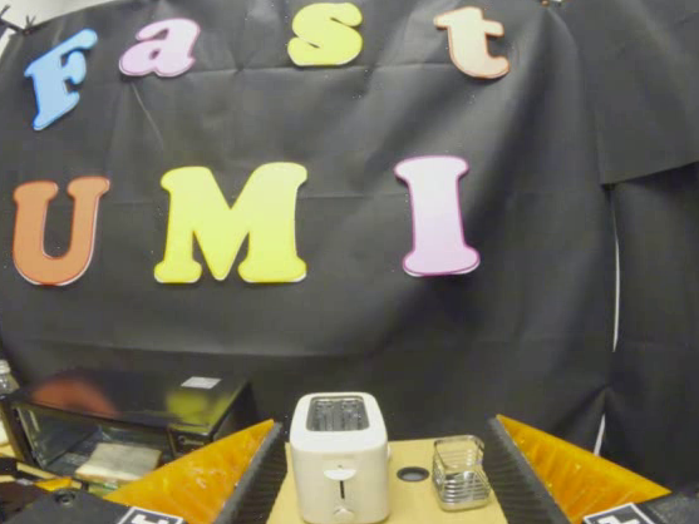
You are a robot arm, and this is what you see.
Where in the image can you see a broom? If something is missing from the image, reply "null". null
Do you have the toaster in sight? Yes
